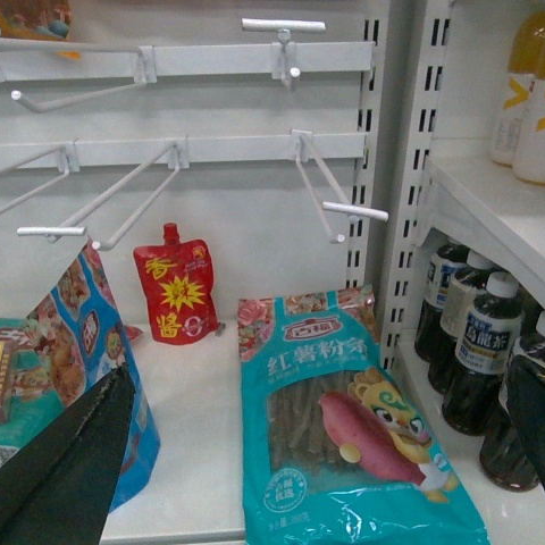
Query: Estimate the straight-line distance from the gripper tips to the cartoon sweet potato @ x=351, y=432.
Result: I estimate 14.6 inches.
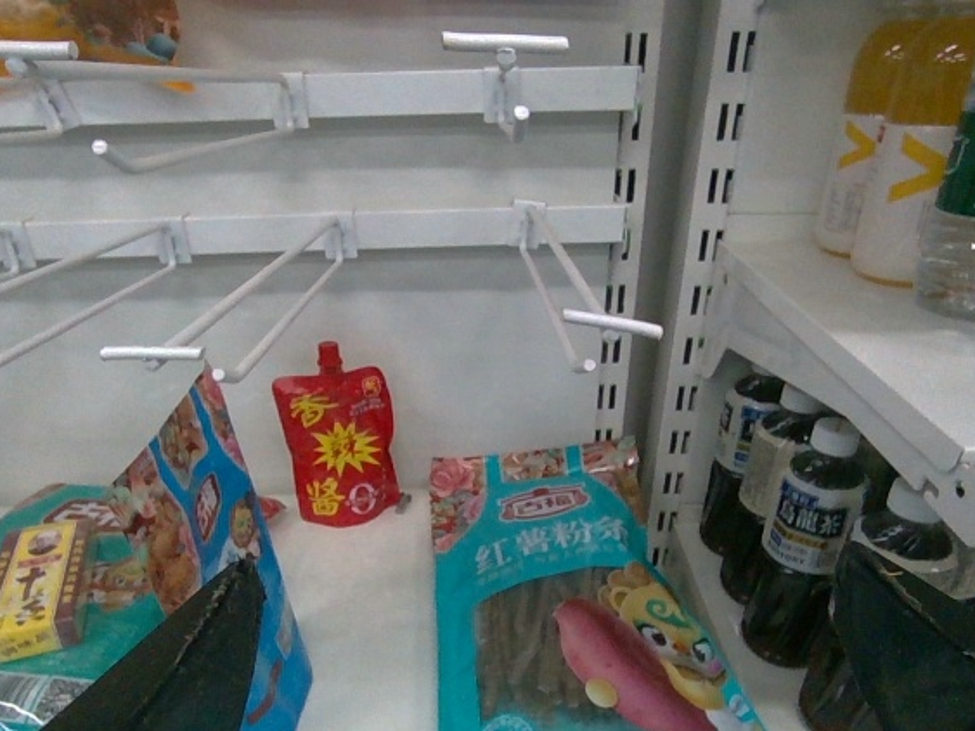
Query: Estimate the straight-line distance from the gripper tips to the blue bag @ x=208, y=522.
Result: I estimate 13.3 inches.
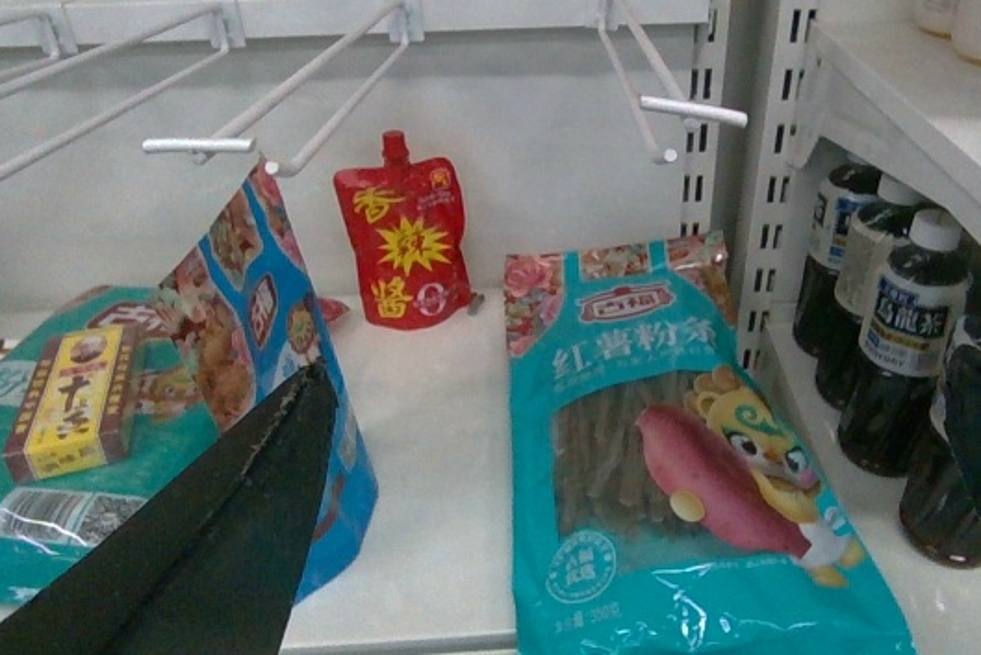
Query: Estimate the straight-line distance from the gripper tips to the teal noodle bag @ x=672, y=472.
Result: I estimate 14.6 inches.
